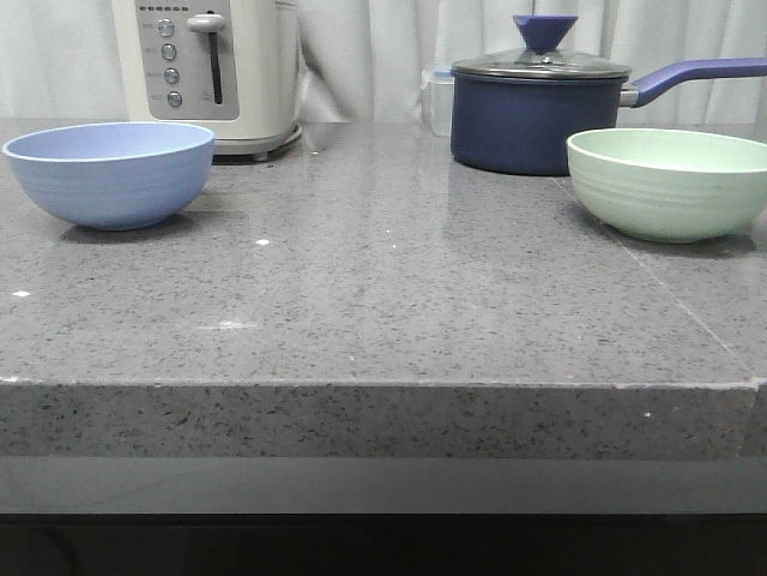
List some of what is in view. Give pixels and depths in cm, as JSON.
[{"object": "green bowl", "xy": [670, 186], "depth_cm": 34.1}, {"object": "blue bowl", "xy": [94, 175], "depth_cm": 35.6}, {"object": "glass pot lid blue knob", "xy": [544, 34], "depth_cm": 55.3}, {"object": "dark blue saucepan", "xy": [519, 113], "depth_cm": 52.5}, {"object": "cream white toaster", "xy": [229, 69], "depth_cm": 54.4}, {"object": "white curtain", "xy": [360, 60], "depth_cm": 83.8}]
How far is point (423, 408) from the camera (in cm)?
24.8
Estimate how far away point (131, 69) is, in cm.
55.0
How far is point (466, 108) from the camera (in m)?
0.557
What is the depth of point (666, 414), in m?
0.249
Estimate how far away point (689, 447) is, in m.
0.255
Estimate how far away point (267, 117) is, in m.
0.577
